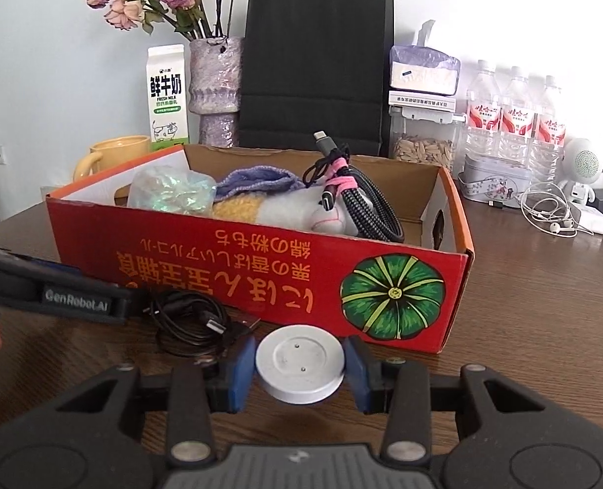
> I'm wondering how far the point at (416, 342) is from the point at (166, 355). Give it in cm. Just the number.
15.0
> Which is the closer of the two, the point at (166, 355) or the point at (309, 398)?
point at (309, 398)
> Can you tell how far the point at (478, 100) is from the camera (cm)? Just the number.
53.0
> What's the depth of the point at (178, 327) in this frame (cm)? Just the number.
20.7
> Tell me if the point at (521, 90) is nearer to the camera than 110 cm.
yes
> Let me know the depth of the point at (416, 342). Give it in cm. Just the number.
20.8
